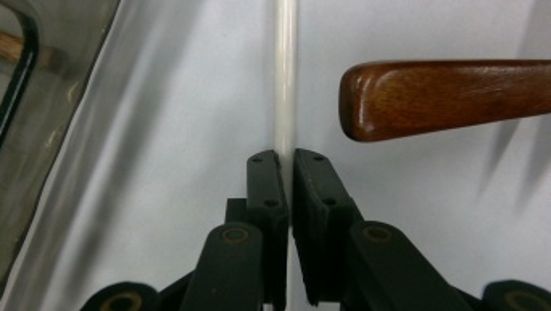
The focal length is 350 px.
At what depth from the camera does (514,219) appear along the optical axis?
119 mm

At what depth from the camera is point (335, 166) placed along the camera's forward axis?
111mm

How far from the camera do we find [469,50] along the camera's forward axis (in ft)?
0.365

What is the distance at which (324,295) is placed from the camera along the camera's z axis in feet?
0.254

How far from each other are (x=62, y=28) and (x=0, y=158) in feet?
0.105

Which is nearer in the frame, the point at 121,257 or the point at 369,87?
the point at 369,87

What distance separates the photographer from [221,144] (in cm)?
10.7

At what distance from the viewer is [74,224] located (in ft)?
0.344

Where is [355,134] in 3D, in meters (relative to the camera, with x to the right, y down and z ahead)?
(0.015, -0.004, 0.069)

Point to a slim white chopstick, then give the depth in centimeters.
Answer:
(285, 58), 10.6 centimeters

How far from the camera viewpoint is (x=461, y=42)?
111 millimetres

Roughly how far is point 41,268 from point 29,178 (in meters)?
0.035

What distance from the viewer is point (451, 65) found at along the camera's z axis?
0.074 m

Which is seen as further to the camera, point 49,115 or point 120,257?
point 120,257

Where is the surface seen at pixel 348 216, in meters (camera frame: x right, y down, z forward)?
(0.015, 0.013, 0.075)

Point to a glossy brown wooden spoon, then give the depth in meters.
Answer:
(471, 97), 0.076 meters

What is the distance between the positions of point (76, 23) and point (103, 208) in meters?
0.054

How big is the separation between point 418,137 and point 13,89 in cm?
10.8
